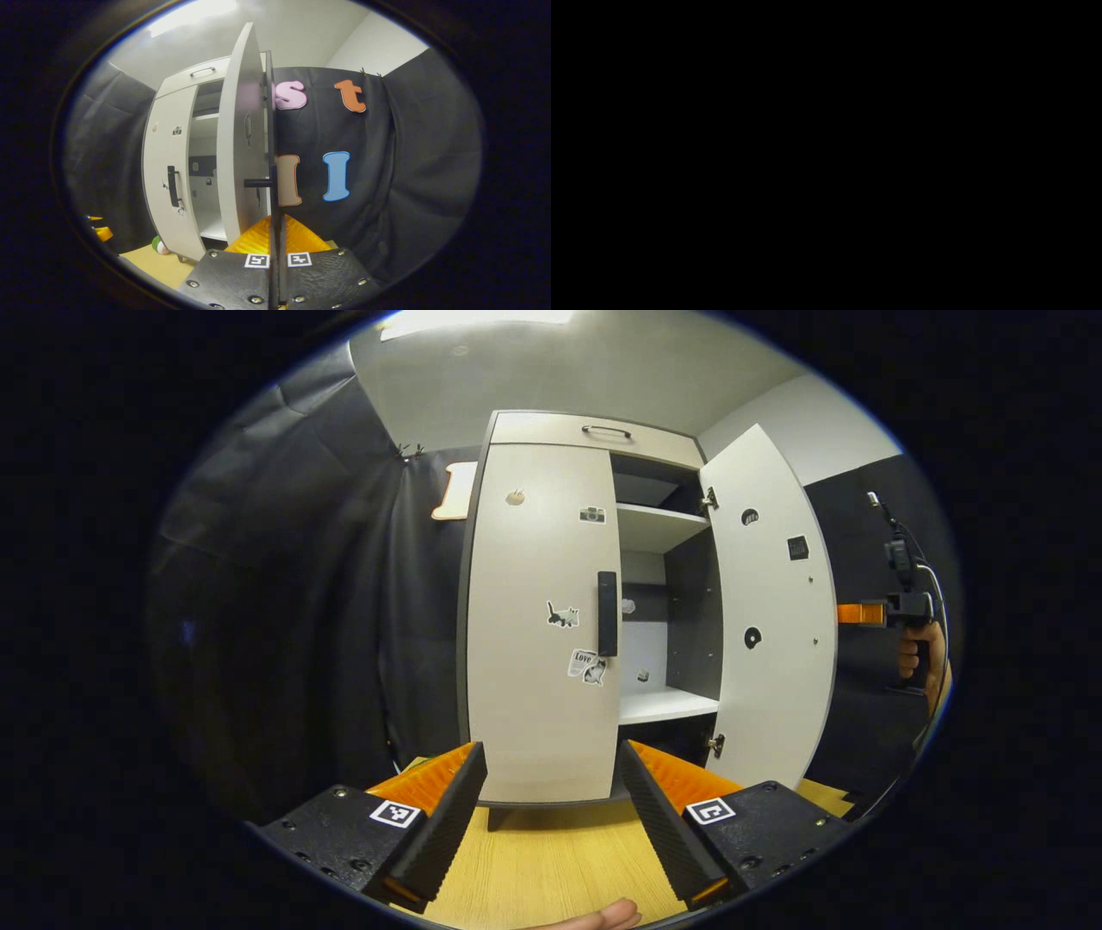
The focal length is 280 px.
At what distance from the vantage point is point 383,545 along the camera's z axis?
30.86 inches

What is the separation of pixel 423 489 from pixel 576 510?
0.737 meters

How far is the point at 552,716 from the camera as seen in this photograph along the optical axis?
1.382 feet

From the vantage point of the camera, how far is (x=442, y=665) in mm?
827

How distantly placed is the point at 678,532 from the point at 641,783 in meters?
0.631

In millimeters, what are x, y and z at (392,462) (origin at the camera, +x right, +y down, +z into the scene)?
(-584, -672, 720)

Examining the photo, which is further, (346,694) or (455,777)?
(346,694)

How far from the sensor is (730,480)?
379mm

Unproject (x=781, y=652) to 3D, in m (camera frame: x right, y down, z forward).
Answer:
(0.350, 0.047, 0.308)

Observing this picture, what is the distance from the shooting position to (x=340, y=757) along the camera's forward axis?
20.02 inches

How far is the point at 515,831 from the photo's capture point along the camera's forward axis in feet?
1.479

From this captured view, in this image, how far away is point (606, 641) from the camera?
39.4 centimetres

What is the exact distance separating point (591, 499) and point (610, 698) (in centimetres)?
39.2

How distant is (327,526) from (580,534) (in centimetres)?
62.2

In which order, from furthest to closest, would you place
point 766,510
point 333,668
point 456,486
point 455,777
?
point 456,486
point 333,668
point 766,510
point 455,777

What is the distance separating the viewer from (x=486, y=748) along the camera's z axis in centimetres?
40.9

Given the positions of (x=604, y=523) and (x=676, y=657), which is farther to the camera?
(x=676, y=657)

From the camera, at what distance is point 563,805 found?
17.20 inches

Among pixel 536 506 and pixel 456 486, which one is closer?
pixel 536 506

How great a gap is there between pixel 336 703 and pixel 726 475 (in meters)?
1.101

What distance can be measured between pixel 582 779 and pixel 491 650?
1.041ft

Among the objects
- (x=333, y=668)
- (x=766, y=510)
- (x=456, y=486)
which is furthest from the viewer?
(x=456, y=486)

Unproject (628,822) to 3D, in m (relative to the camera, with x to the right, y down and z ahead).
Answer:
(0.189, 0.552, 0.489)
